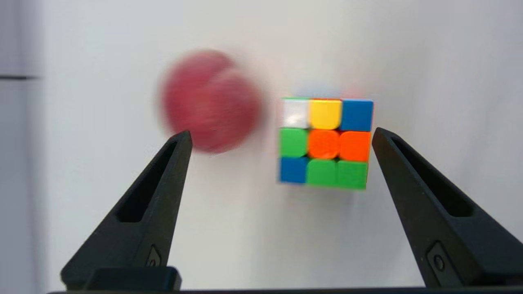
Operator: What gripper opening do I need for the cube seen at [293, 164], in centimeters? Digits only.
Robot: 1.6
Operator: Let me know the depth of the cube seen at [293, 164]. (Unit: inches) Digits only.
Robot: 6.6
